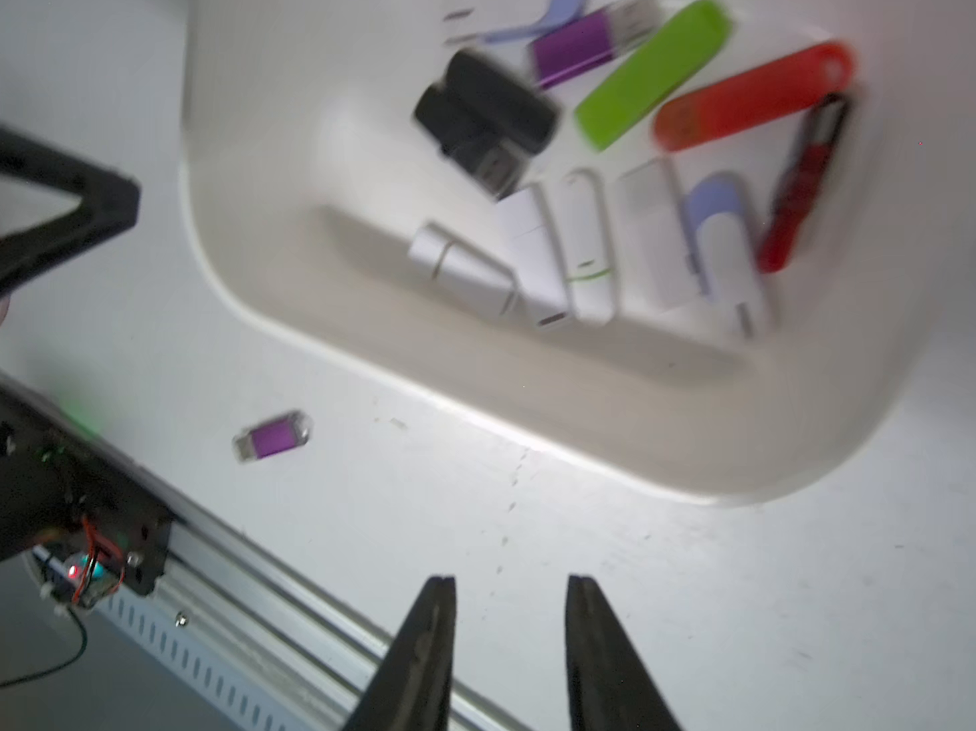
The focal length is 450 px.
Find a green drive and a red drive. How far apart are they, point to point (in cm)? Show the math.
Green drive: at (655, 71), depth ~ 16.7 cm
Red drive: at (752, 96), depth ~ 15.9 cm
Gap in the image plane ~ 3.4 cm
Depth gap = 16.7 - 15.9 = 0.8 cm
Total distance = sqrt(gap in the image plane**2 + depth gap**2) = sqrt(3.4**2 + 0.8**2) = 3.5 cm
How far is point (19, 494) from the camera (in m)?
0.291
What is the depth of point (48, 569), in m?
0.337
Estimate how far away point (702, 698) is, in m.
0.206
